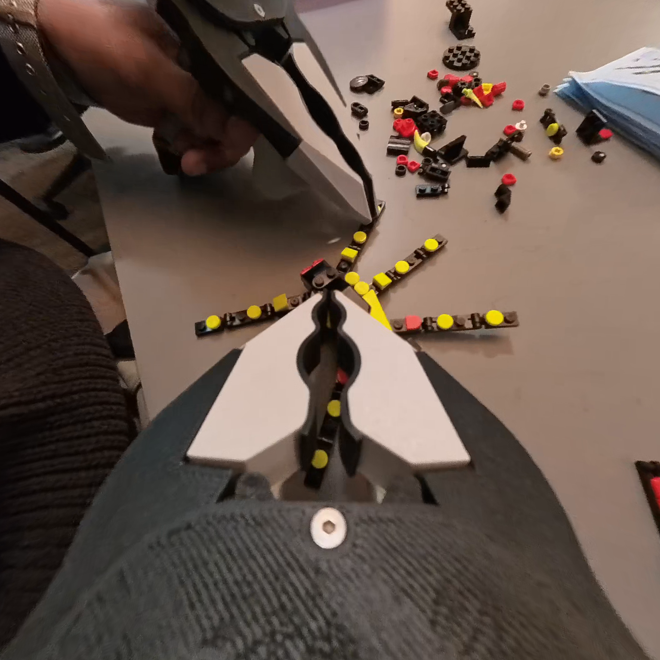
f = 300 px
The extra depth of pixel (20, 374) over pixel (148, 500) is 7.3 cm.
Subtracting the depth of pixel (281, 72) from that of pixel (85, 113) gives 11.9 cm.
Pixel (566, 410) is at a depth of 15.1 cm.
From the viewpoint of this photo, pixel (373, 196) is 19.0 cm away.
